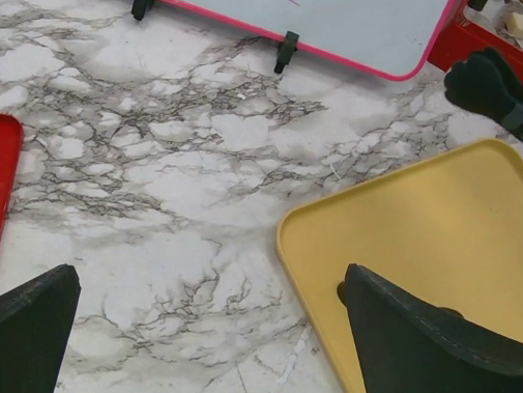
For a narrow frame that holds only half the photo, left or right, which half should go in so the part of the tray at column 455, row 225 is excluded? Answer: left
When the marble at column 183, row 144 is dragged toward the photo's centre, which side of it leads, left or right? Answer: right
